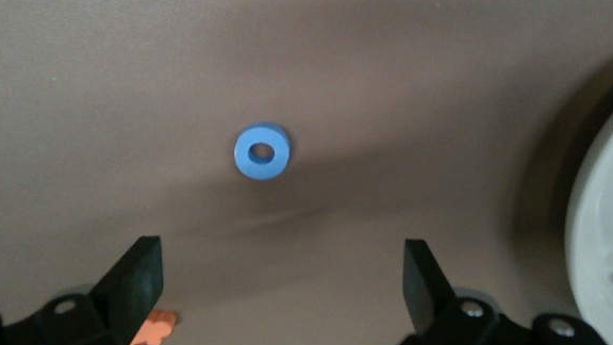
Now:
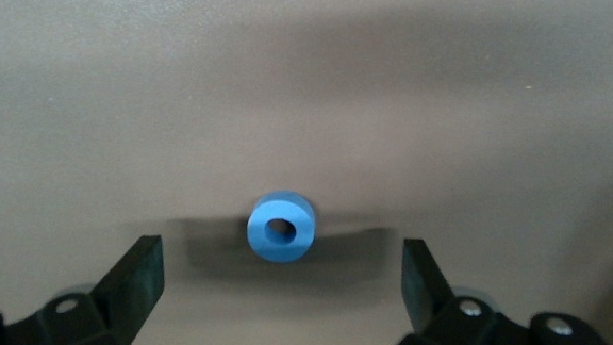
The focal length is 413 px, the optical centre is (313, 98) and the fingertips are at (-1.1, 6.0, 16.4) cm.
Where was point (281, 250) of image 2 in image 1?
[261, 168]
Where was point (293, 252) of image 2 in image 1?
[271, 170]
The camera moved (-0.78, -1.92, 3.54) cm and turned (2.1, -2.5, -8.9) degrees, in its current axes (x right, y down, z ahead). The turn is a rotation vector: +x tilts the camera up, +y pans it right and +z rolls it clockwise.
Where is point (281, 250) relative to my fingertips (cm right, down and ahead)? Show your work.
Match in image 1: (261, 168)
Lens distortion: small
Without the rotation = (261, 168) rotated by (-2.1, 2.5, 8.9) degrees = (267, 176)
Disparity in y = 176 - 250 = -74 px
Pixels from centre = 176 - 98 = 78 px
Depth = (focal length · move down - pixels from centre · move ahead) / disparity = (413 · (-1.92) - 78 · 3.54) / (-74) = (-792.96 - 276.12) / (-74) = -1069.08 / (-74) = 14.4 cm
Right of the camera = (x - centre x) · depth / focal length = (281 - 313) · 14.4 / 413 = -1.1 cm
Down from the camera = (y - centre y) · depth / focal length = (250 - 98) · 14.4 / 413 = 5.3 cm
Offset = (right, down, depth) - fingertips = (-1.1, 5.3, 14.4) - (-1.1, 6.0, 16.4) = (0.0, -0.7, -2.0) cm
Would the fingertips close on that exact spot? yes
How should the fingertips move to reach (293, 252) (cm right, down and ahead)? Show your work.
Match in image 1: (271, 170)
Lens distortion: small
Without the rotation = (271, 170) rotated by (-2.1, 2.5, 8.9) degrees = (277, 179)
Disparity in y = 179 - 252 = -73 px
Pixels from centre = 179 - 98 = 81 px
Depth = (focal length · move down - pixels from centre · move ahead) / disparity = (413 · (-1.92) - 81 · 3.54) / (-73) = (-792.96 - 286.74) / (-73) = -1079.7 / (-73) = 14.8 cm
Right of the camera = (x - centre x) · depth / focal length = (293 - 313) · 14.8 / 413 = -0.7 cm
Down from the camera = (y - centre y) · depth / focal length = (252 - 98) · 14.8 / 413 = 5.5 cm
Offset = (right, down, depth) - fingertips = (-0.7, 5.5, 14.8) - (-1.1, 6.0, 16.4) = (0.4, -0.5, -1.6) cm
Would the fingertips close on that exact spot? yes
